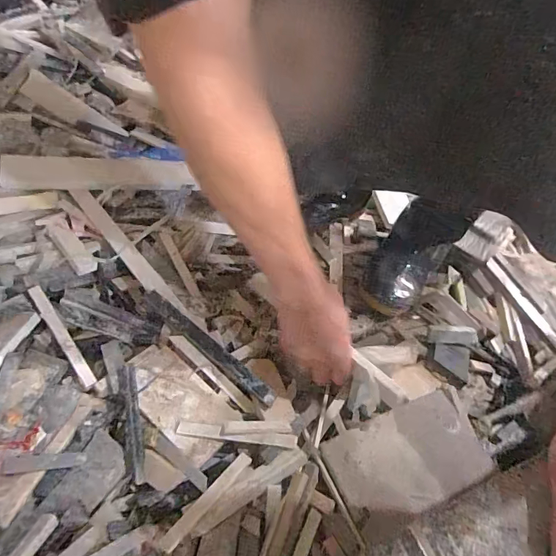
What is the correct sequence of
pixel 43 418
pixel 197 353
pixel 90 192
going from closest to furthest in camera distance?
pixel 43 418 < pixel 197 353 < pixel 90 192

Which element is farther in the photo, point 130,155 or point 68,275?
point 130,155

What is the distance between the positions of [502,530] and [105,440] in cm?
37.0

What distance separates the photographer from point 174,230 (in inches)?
24.22

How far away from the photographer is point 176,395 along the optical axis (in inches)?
18.48

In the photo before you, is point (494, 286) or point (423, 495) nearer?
point (423, 495)

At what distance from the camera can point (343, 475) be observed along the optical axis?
1.439 ft

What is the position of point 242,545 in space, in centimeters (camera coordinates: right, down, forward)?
(-3.4, 26.3, 39.7)

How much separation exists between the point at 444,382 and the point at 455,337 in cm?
10.2

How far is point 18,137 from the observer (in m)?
0.641

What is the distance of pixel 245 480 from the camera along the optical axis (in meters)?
0.421

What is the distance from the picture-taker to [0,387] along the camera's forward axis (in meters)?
0.420

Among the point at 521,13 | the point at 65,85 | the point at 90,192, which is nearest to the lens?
the point at 521,13

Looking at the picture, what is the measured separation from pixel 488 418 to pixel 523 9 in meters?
0.550

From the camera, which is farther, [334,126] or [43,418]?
[334,126]

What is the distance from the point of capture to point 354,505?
1.385 feet

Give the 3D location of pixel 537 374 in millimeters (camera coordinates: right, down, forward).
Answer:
(429, 160, 673)

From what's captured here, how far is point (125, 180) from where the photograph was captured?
614 millimetres

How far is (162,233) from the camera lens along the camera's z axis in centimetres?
58.5

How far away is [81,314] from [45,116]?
35.7cm

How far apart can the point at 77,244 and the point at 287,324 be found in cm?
31.2

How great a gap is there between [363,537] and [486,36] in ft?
1.600

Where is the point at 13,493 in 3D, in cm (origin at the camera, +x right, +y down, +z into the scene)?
(-24.1, 19.7, 36.8)
